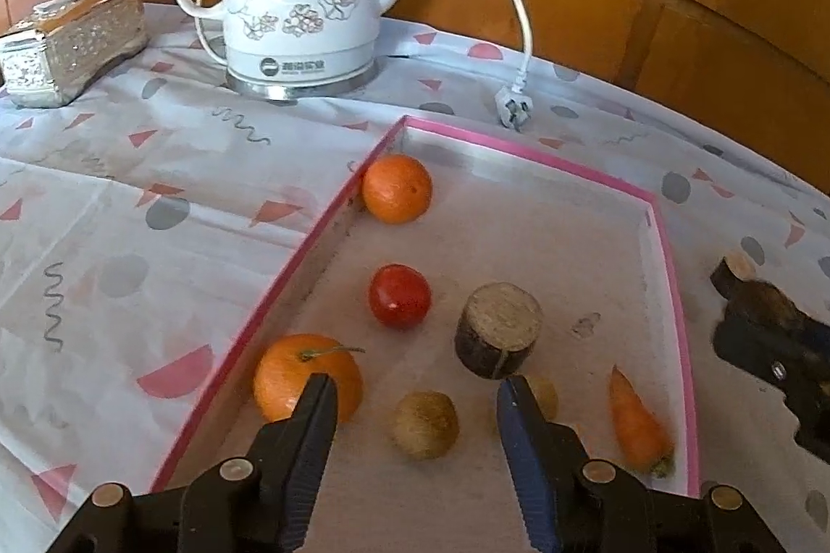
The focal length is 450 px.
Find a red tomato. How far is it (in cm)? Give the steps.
Pixel: (399, 295)
Edge pixels: (369, 283), (428, 312)
Span in pixels = sqrt((428 - 369)**2 + (312 - 283)**2) = 66 px
Real span ~ 2.9 cm
Distance from the camera = focal length * real span / span in pixels = 450 * 2.9 / 66 = 19.8 cm
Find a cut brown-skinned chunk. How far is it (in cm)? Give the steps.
Pixel: (499, 321)
Edge pixels: (475, 374), (518, 286)
Span in pixels = sqrt((518 - 475)**2 + (374 - 286)**2) = 98 px
Real span ~ 4.3 cm
Distance from the camera = focal length * real span / span in pixels = 450 * 4.3 / 98 = 19.7 cm
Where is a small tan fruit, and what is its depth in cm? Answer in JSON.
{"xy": [426, 423], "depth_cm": 15.0}
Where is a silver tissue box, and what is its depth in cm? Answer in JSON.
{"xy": [72, 45], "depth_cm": 31.8}
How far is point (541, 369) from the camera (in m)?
0.200
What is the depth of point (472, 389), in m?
0.188
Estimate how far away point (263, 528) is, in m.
0.063
